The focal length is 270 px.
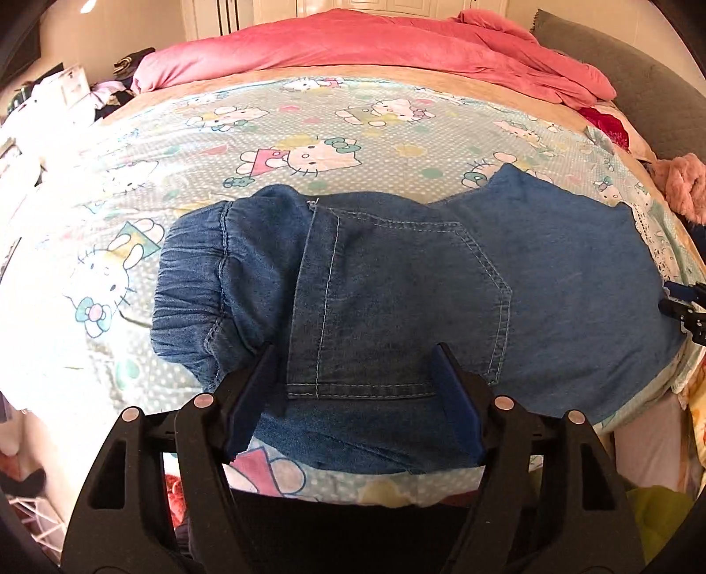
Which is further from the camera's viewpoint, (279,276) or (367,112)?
(367,112)

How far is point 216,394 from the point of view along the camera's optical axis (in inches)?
2.91

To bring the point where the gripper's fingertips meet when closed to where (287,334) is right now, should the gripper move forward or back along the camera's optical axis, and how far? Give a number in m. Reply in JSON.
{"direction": "back", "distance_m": 0.020}

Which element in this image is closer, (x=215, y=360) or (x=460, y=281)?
(x=215, y=360)

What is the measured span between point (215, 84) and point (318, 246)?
23.85 inches

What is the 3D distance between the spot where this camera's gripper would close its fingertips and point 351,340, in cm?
2.1

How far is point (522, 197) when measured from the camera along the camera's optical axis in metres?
0.199

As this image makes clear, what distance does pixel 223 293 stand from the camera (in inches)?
4.30

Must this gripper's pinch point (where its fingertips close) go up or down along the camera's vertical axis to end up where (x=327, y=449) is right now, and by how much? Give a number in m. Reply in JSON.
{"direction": "down", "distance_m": 0.036}

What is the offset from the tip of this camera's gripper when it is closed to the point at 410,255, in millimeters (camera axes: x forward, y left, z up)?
(10, -31, 48)

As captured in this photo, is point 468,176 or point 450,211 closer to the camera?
point 450,211

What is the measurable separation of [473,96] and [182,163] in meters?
0.536

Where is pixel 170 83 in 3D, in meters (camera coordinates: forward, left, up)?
(0.520, 0.558, 0.606)

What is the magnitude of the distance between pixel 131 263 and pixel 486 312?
0.245 m

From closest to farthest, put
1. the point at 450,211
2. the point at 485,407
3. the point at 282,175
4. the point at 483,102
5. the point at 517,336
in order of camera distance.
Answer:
the point at 485,407, the point at 517,336, the point at 450,211, the point at 282,175, the point at 483,102

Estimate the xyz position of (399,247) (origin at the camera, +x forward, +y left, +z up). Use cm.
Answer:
(14.2, -2.5, 1.8)

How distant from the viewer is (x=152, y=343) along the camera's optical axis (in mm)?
101

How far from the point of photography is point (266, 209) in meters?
0.128

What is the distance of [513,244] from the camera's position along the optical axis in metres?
0.163

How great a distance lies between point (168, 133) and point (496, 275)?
1.464 feet

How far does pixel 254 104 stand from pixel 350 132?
190mm

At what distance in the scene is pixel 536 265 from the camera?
0.503 feet

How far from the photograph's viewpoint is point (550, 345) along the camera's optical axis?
4.90 inches

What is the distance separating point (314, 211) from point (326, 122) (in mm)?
226

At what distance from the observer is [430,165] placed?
244 millimetres

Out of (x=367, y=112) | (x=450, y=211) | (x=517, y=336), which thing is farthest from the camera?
(x=367, y=112)

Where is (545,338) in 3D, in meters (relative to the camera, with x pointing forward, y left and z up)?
(0.126, -0.112, -0.033)
